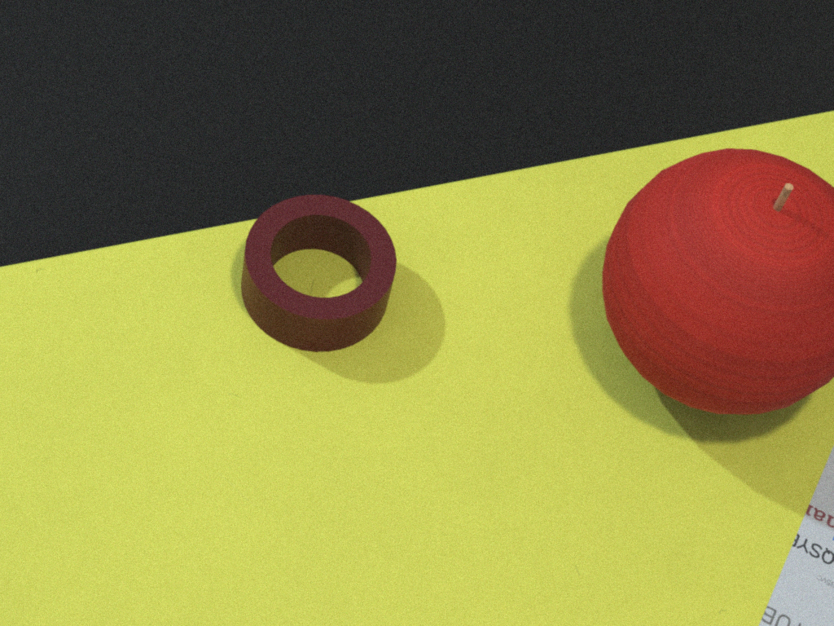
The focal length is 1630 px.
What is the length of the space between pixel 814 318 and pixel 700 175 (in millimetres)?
55

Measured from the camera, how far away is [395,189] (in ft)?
5.379

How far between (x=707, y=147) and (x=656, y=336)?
130 millimetres

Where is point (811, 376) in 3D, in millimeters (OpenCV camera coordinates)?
(117, 19, 485)

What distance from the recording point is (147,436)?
1.612ft

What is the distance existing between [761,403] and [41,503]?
0.707ft

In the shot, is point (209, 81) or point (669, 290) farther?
point (209, 81)

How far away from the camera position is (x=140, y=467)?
0.485m

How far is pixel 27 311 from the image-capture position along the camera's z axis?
509mm

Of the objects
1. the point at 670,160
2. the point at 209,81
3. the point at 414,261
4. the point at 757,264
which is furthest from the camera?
the point at 209,81

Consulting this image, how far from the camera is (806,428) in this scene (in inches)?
20.85

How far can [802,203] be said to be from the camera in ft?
1.578

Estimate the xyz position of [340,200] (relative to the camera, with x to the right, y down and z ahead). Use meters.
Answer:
(-0.025, -0.036, 0.528)

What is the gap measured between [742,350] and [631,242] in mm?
47

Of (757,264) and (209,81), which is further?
(209,81)

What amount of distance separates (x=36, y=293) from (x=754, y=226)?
0.222 meters

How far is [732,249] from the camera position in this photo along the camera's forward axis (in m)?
0.471

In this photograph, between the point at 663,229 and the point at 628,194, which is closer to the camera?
the point at 663,229

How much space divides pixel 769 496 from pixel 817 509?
0.016 m

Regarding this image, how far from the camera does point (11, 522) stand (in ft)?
1.540

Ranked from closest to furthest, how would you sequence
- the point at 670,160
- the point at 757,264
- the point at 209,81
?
the point at 757,264 → the point at 670,160 → the point at 209,81

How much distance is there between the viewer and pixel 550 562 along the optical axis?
48.9cm

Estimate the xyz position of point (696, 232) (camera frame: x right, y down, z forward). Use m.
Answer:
(0.082, -0.023, 0.476)
